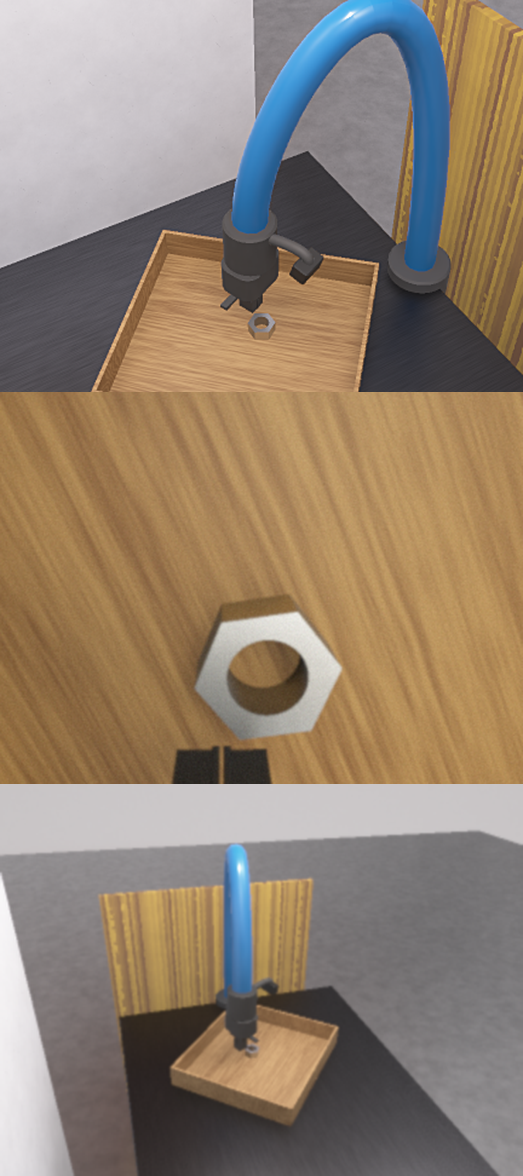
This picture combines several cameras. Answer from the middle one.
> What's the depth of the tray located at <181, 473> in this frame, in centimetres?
14.2 cm.
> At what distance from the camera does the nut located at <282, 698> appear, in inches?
5.9 in.
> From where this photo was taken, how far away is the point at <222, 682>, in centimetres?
13.9 cm.
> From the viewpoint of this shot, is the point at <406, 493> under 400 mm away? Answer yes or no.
Yes.
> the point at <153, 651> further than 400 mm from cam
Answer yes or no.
No.
